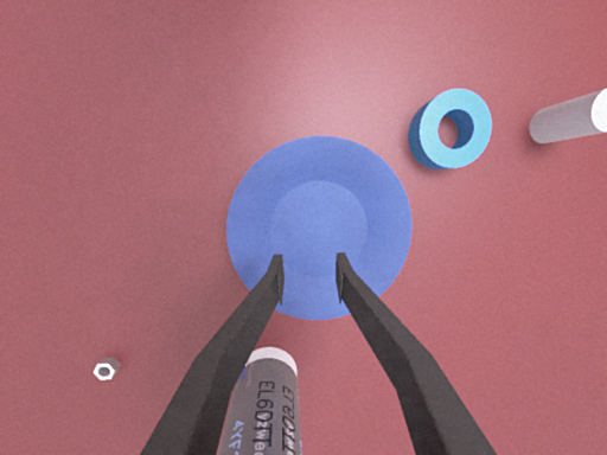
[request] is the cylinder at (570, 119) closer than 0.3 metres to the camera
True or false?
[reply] True
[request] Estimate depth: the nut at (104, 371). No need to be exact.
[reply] 0.22 metres
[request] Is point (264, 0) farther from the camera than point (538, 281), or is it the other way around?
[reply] Point (538, 281)
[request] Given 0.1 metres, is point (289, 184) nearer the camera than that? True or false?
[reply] False
